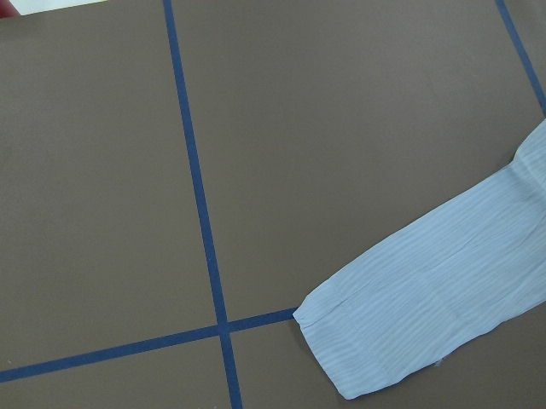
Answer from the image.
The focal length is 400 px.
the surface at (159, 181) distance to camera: 0.417 meters
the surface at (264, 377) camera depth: 0.371 meters
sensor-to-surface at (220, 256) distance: 0.398 meters
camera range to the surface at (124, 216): 0.406 meters
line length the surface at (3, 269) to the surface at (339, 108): 0.384 meters
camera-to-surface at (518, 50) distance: 0.468 meters
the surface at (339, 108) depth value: 0.443 meters
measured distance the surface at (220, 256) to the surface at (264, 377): 0.122 meters
